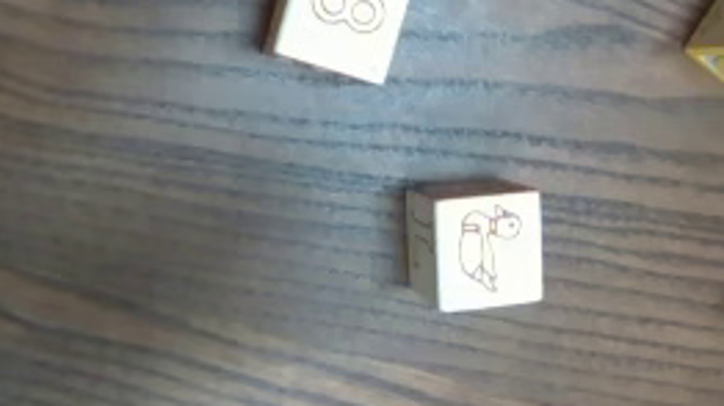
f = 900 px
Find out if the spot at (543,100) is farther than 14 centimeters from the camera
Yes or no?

yes

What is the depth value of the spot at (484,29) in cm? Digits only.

26.5

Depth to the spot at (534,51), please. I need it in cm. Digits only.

26.9

